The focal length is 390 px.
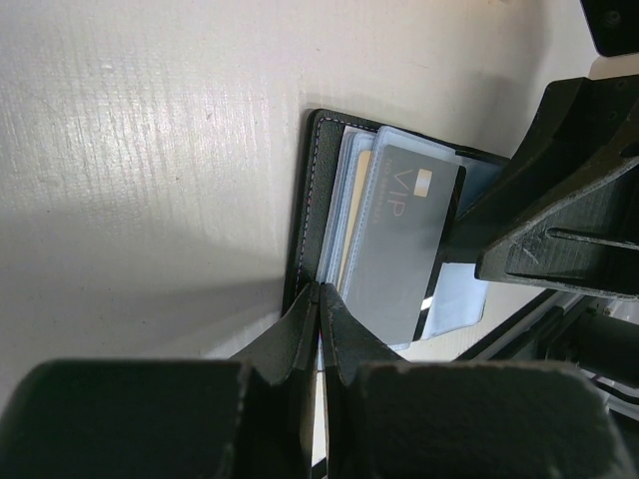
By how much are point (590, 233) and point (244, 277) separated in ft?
0.479

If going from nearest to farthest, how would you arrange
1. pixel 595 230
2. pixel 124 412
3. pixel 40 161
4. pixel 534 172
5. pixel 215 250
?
pixel 124 412, pixel 40 161, pixel 215 250, pixel 595 230, pixel 534 172

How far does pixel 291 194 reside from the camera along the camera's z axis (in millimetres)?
136

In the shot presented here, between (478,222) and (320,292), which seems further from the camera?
(478,222)

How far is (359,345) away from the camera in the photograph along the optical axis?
8.6cm

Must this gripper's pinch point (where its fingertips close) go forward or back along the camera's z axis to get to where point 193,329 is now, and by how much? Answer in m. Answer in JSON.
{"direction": "back", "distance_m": 0.027}

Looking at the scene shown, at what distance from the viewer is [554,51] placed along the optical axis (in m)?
0.249

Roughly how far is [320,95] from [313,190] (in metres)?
0.033

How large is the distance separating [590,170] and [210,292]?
0.515 ft

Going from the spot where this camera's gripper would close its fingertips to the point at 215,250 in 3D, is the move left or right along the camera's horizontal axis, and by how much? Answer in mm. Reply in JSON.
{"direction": "left", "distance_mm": 31}

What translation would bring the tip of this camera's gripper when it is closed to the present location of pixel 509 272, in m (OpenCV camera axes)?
(0.079, -0.006, 0.009)

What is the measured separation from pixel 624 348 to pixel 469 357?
209 mm

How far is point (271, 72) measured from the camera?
120 mm

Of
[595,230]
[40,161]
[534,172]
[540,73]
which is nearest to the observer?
[40,161]

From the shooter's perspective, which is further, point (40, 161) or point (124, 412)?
point (40, 161)

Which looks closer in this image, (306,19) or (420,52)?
(306,19)

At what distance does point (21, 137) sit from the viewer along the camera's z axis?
8.4 centimetres

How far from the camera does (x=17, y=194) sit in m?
0.086

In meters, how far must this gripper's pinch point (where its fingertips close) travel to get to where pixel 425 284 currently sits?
0.062

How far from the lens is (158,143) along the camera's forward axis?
103mm

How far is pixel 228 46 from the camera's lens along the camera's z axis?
0.110m

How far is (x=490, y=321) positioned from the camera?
0.914 feet

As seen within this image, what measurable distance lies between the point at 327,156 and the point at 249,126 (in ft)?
0.097

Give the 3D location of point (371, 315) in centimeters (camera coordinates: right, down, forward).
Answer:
(2.1, 3.0, 16.6)

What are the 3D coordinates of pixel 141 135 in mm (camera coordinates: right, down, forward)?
(-46, -28, 100)

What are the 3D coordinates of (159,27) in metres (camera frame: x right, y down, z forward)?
(-0.040, -0.055, 0.097)

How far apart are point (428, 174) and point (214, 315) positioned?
102 mm
